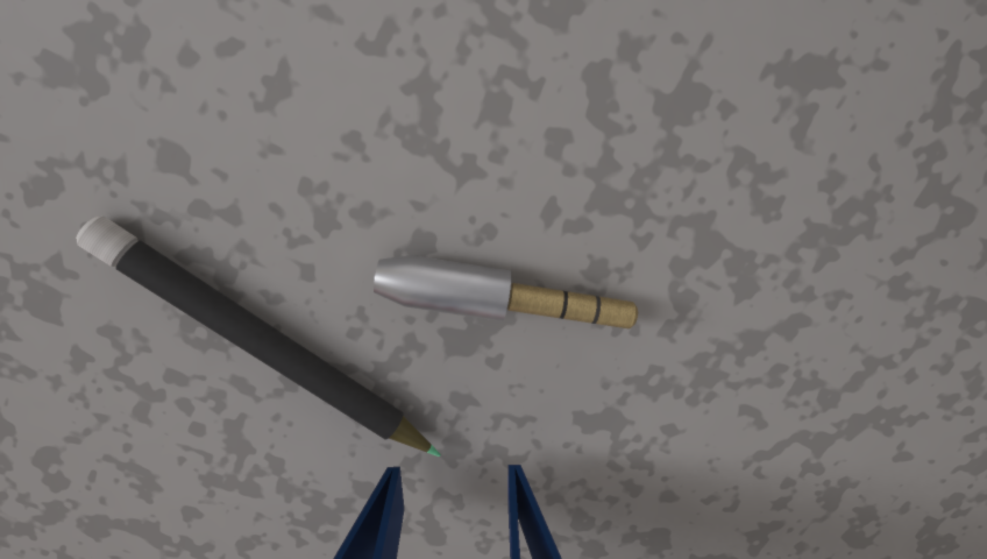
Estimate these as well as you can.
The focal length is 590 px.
Tell me the end-effector-frame translation to the pen seen at (x=246, y=331). I need it in inches. Just the number. Use signs: + is right and up and forward.

(-1.8, 1.8, 0.1)

Lateral offset, tool tip to the plug seen at (x=489, y=292)? I need it in inches. Just the number. Use signs: + is right.

0.3

What's the end-effector-frame vertical offset between the gripper's line and the plug seen at (x=489, y=292)? I need it in inches. Just the number. Positive means up.

2.2

